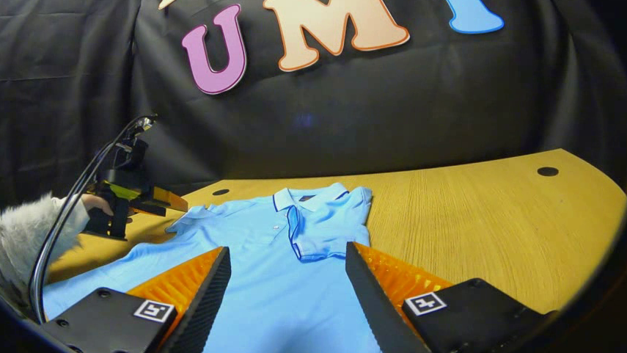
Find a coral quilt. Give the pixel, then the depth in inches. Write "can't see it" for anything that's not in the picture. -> can't see it
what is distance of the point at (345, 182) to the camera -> Estimated at 23.3 inches.
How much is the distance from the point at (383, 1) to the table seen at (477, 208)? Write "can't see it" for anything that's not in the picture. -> approx 22.8 inches
